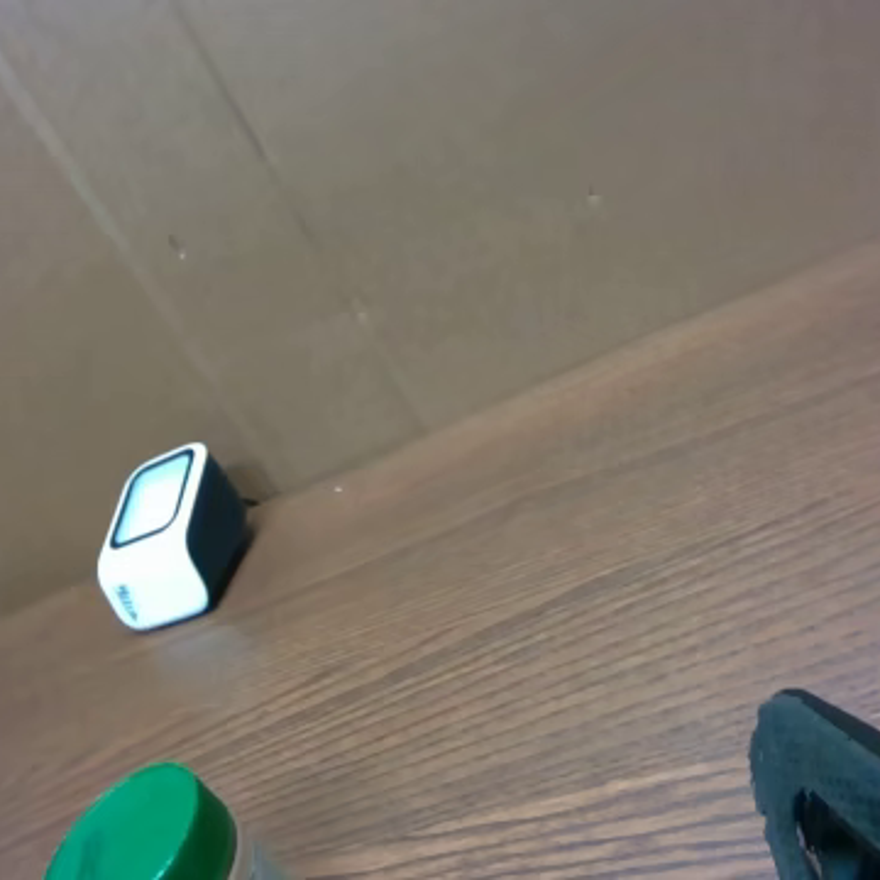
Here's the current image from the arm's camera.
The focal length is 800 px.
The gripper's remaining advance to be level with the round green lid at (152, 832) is 12 centimeters.
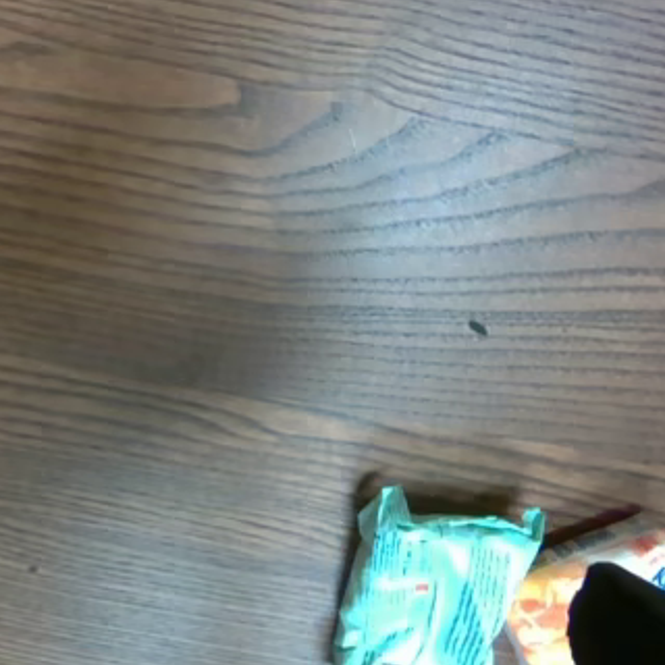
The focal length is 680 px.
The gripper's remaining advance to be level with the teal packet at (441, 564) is 13 centimeters.
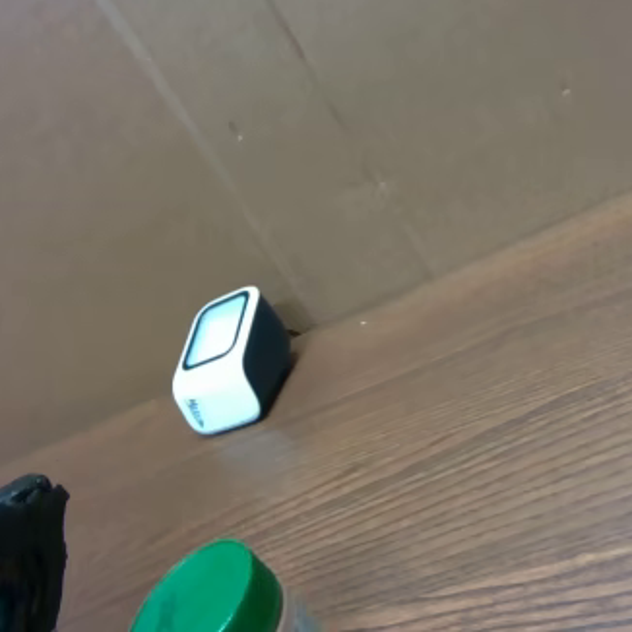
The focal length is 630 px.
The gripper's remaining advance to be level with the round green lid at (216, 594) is 12 centimeters.
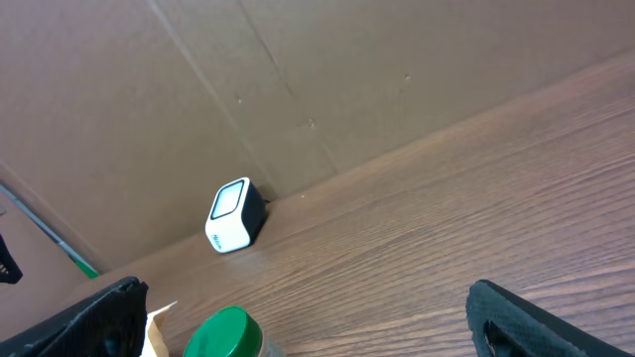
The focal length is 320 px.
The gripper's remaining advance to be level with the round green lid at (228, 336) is 12 centimeters.
